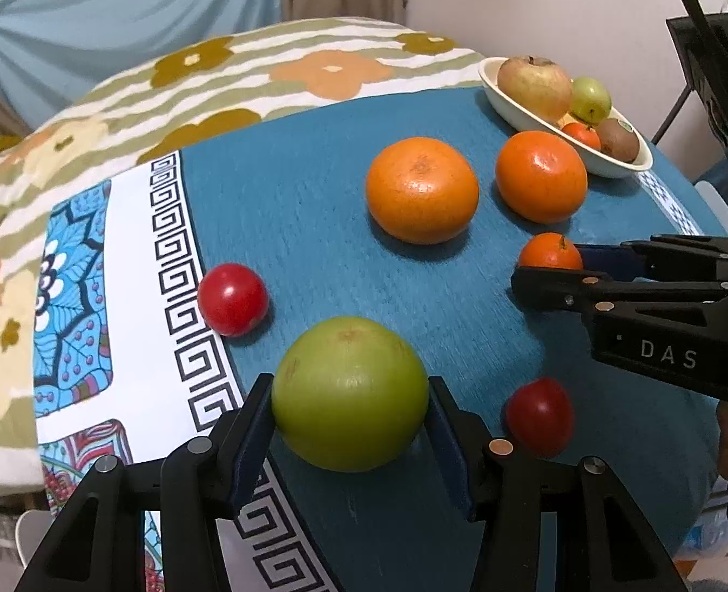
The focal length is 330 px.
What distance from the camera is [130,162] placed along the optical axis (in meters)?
0.493

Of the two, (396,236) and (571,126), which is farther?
(571,126)

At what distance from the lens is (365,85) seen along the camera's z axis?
2.089 ft

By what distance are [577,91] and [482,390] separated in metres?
0.342

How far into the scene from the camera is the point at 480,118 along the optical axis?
10.16 inches

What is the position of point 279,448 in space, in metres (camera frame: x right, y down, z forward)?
(-0.034, 0.062, 0.122)

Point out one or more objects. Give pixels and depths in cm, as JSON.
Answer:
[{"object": "green apple", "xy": [350, 394], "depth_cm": 8.8}]

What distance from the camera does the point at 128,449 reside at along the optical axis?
0.112 metres

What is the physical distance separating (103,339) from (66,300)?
50 mm

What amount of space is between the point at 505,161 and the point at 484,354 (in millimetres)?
114

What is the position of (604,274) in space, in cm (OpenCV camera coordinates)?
(10.1, -0.9, 11.2)

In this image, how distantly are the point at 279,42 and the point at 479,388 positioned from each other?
3.398 feet

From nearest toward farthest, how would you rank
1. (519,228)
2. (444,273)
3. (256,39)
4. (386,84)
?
(444,273), (519,228), (386,84), (256,39)

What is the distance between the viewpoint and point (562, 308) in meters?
0.128

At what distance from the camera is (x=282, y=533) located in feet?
0.342

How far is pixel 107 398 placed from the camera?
12.1cm

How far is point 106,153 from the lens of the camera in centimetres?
50.8

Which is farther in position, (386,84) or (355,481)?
(386,84)
